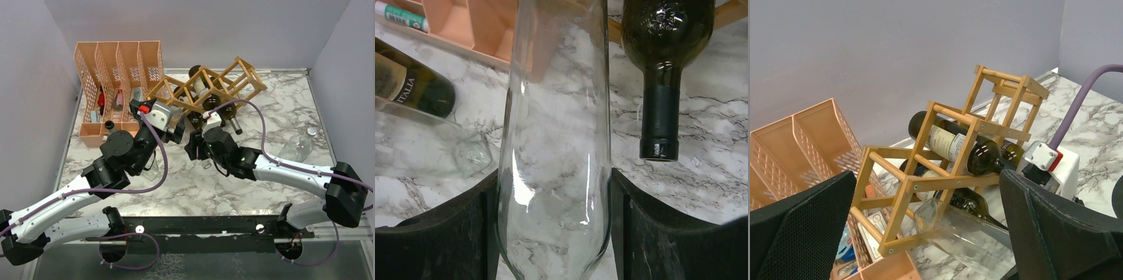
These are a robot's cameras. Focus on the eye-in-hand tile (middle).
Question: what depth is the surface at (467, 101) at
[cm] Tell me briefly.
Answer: The camera sees the surface at (467, 101) at a depth of 35.7 cm.

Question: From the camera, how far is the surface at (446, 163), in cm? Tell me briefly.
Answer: Relative to the camera, the surface at (446, 163) sits at a depth of 30.3 cm.

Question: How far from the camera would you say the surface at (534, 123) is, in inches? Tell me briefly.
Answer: The surface at (534, 123) has a depth from the camera of 5.2 in.

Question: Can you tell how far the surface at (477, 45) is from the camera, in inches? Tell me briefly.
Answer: The surface at (477, 45) sits 12.6 in from the camera.

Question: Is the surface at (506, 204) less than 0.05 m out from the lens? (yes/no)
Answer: no

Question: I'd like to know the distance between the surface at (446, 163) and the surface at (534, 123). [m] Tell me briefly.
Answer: The surface at (534, 123) lies at a distance from the surface at (446, 163) of about 0.215 m.

